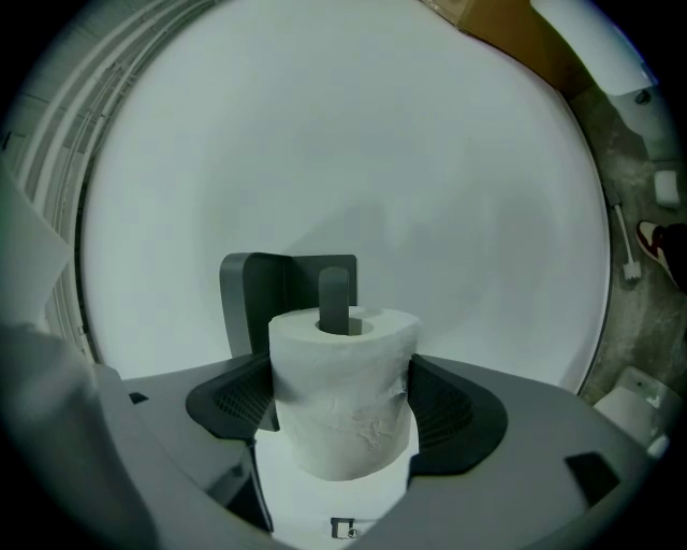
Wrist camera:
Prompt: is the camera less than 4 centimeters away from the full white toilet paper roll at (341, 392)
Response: No.

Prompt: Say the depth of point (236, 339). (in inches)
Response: Roughly 4.0 inches.

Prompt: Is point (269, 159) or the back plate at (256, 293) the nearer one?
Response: The back plate at (256, 293).

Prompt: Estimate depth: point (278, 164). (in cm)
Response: Roughly 17.5 centimeters.

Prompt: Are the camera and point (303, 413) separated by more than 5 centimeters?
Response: Yes.

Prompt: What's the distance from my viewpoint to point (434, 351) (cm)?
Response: Roughly 18.4 centimeters.

